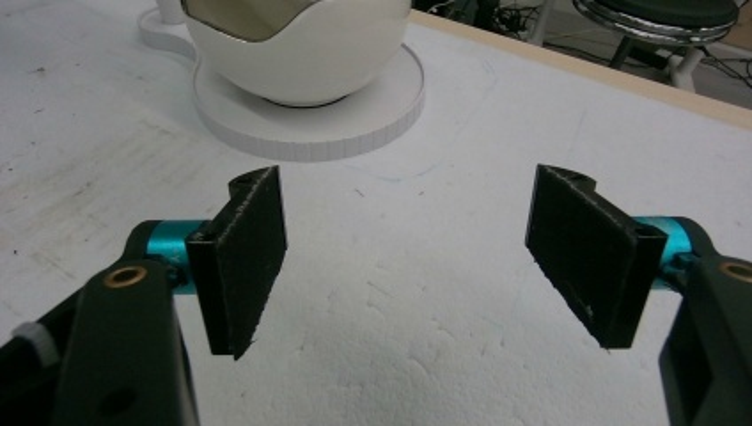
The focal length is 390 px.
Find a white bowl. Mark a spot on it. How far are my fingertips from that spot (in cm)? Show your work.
Where the fingertips would meet: pixel (405, 235), depth: about 11.2 cm
White bowl: pixel (302, 50), depth: about 19.4 cm
Forward = object depth - fingertip depth = 19.4 - 11.2 = 8.2 cm
Right of the fingertips: about -4.6 cm
Down from the fingertips: about -8.8 cm
Distance = sqrt(forward^2 + right^2 + down^2) = sqrt(8.2^2 + (-4.6)^2 + (-8.8)^2) = 12.9 cm
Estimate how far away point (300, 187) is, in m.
0.222
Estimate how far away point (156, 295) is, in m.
0.064
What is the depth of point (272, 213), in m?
0.103
